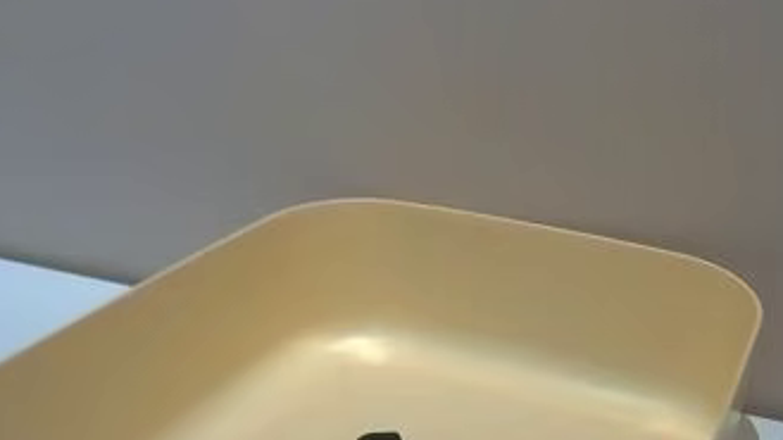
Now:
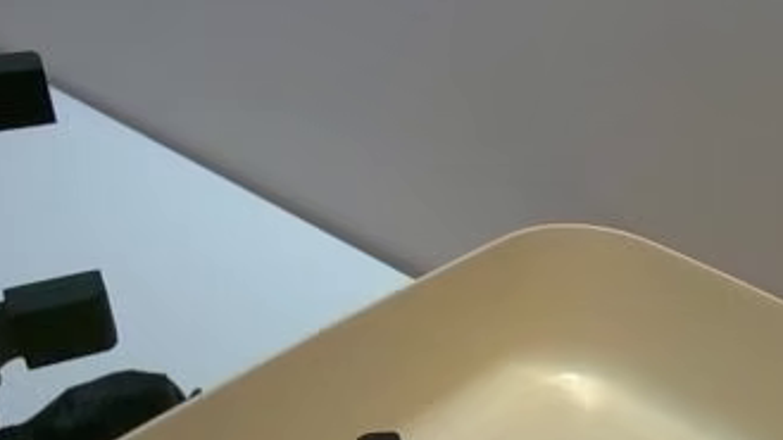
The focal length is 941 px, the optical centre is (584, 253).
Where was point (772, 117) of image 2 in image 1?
[474, 69]
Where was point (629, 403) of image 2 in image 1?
[414, 352]
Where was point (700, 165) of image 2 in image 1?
[429, 126]
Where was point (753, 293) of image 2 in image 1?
[494, 225]
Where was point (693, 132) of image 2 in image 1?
[417, 98]
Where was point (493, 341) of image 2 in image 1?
[277, 314]
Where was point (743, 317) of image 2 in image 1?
[492, 248]
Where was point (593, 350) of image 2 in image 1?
[374, 315]
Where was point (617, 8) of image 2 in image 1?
[331, 5]
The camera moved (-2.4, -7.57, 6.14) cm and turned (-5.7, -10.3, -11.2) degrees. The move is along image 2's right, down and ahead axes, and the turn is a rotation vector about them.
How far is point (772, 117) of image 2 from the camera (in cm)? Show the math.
In image 1: (474, 69)
Lens distortion: small
With the camera's turn undone = (474, 69) rotated by (5.7, 10.3, 11.2) degrees = (690, -32)
Disparity in y = -32 - 117 = -149 px
Pixels from centre = -32 - 253 = -285 px
Depth = (focal length * move down - pixels from centre * move ahead) / disparity = (941 * (-7.57) - (-285) * 6.14) / (-149) = (-7123.37 - (-1749.9)) / (-149) = -5373.47 / (-149) = 36.1 cm
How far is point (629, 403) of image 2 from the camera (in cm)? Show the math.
In image 1: (414, 352)
Lens distortion: small
With the camera's turn undone = (414, 352) rotated by (5.7, 10.3, 11.2) degrees = (578, 240)
Disparity in y = 240 - 403 = -163 px
Pixels from centre = 240 - 253 = -13 px
Depth = (focal length * move down - pixels from centre * move ahead) / disparity = (941 * (-7.57) - (-13) * 6.14) / (-163) = (-7123.37 - (-79.82)) / (-163) = -7043.55 / (-163) = 43.2 cm
